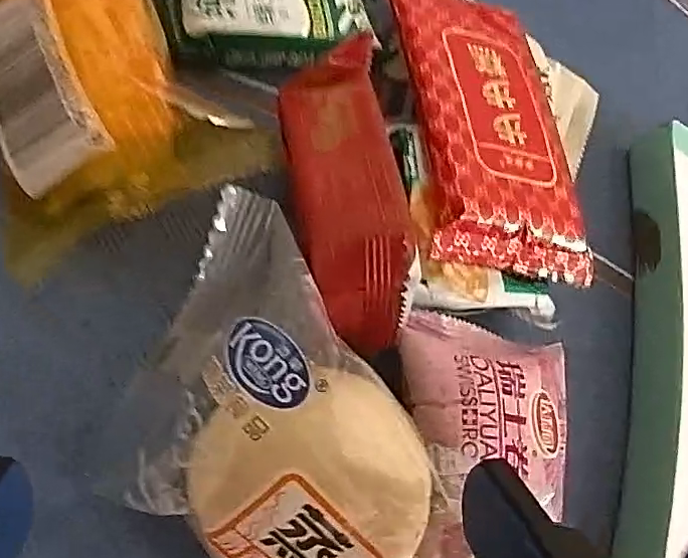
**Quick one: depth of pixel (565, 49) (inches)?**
That's 10.7 inches.

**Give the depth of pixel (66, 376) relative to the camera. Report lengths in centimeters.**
It's 14.8 centimeters away.

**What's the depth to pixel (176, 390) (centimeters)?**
About 11.9 centimeters.

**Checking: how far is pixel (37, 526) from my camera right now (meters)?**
Maybe 0.133 meters.

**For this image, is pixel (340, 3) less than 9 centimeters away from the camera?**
no

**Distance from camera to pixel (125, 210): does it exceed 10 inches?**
no

